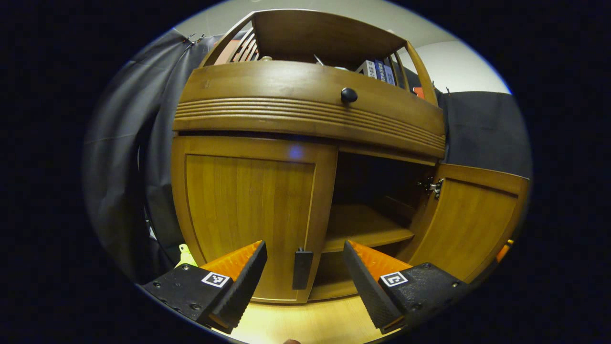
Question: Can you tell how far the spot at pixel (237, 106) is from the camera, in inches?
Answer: 6.7in

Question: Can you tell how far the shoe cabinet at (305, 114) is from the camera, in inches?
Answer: 7.2in

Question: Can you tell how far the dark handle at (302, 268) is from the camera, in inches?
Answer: 9.5in

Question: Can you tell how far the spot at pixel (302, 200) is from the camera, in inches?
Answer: 8.8in

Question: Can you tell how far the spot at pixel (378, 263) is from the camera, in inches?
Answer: 3.5in

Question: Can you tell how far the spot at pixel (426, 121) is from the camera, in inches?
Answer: 8.1in

